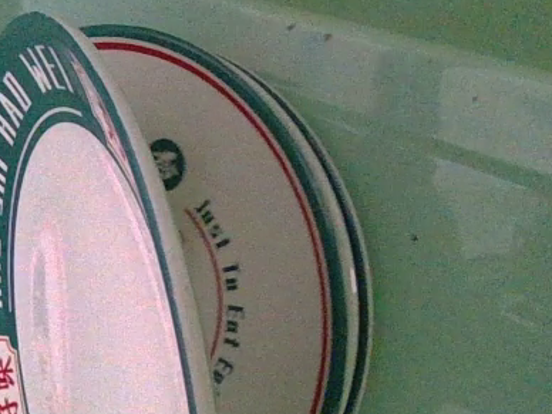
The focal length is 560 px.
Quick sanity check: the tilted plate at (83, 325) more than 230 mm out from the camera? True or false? False.
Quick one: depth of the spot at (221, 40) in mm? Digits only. 199
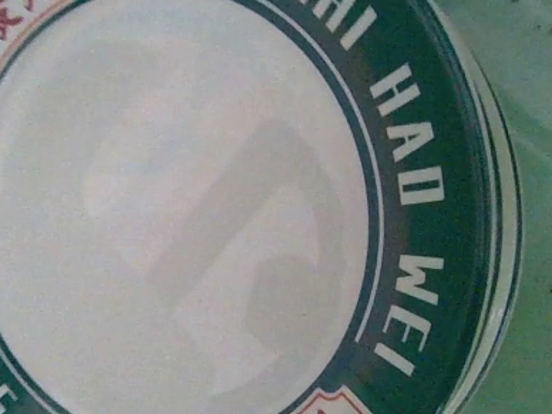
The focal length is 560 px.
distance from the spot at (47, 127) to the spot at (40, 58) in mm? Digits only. 19
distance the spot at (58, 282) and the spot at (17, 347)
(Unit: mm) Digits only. 27
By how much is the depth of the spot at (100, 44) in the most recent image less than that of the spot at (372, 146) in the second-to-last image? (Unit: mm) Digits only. 25
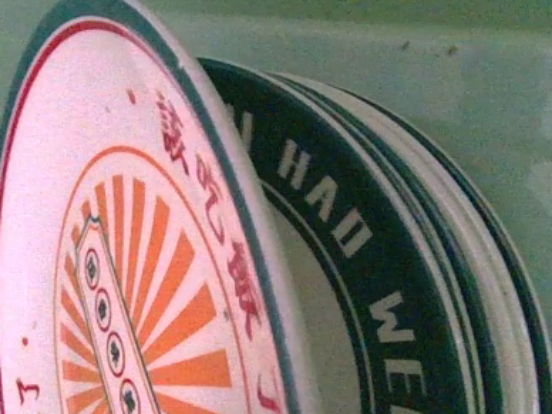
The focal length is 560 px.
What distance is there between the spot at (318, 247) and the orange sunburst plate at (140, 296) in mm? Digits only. 39
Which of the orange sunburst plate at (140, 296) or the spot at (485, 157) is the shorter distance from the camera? orange sunburst plate at (140, 296)
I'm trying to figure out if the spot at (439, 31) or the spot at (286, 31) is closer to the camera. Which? spot at (439, 31)
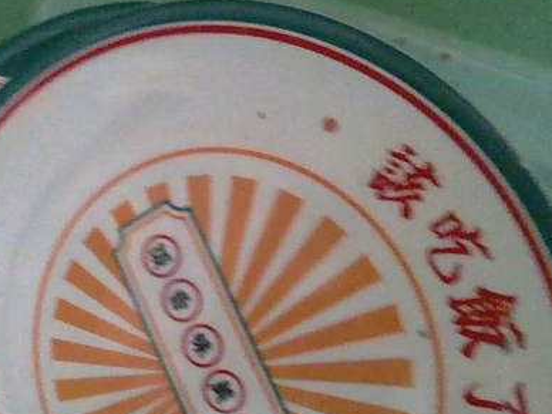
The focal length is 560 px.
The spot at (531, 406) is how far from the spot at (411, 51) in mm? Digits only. 103
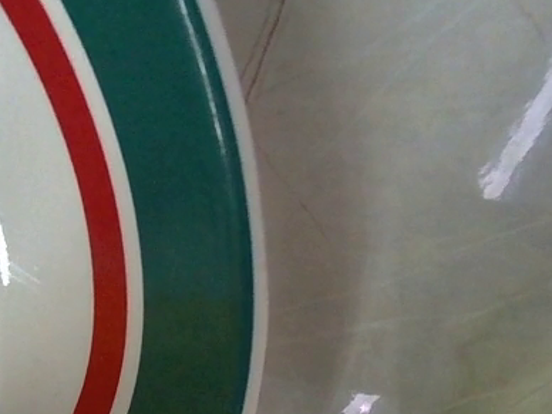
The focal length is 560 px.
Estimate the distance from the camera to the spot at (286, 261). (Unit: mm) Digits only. 75
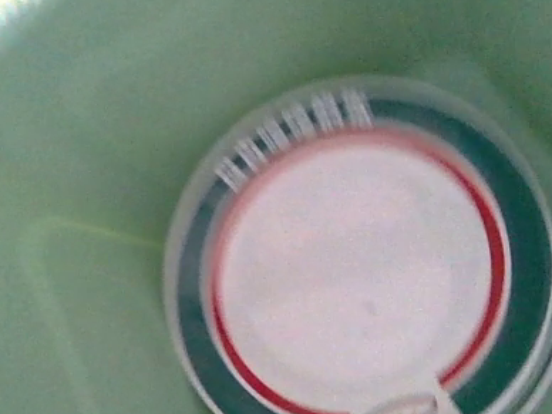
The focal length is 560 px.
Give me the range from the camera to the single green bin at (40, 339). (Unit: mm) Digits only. 217
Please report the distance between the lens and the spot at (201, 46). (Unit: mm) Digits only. 261
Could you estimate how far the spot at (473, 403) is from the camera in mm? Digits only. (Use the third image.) 96
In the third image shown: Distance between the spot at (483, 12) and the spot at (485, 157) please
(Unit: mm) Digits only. 38
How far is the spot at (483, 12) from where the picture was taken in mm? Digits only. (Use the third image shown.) 157
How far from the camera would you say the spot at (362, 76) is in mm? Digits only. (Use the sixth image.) 323
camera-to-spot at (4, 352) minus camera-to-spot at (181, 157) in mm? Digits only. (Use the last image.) -114
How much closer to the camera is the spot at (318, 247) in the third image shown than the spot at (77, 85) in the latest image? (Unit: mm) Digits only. 137
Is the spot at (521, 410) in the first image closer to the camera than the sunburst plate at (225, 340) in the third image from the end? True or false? False.
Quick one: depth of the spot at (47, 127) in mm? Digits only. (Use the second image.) 159
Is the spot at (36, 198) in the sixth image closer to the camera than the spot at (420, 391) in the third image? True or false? False.
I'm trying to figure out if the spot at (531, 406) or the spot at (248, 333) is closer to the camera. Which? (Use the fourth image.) spot at (531, 406)
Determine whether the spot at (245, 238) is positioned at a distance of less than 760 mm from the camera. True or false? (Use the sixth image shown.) True.
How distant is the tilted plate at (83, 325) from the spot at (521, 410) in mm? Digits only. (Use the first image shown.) 126
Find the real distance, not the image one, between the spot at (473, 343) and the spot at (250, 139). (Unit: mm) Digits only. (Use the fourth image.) 65
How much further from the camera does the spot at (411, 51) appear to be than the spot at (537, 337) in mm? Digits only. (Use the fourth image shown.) 60
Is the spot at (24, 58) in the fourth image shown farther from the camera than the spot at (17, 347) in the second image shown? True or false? False.
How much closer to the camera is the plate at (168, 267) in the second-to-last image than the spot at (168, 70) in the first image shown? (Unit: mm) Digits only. 100
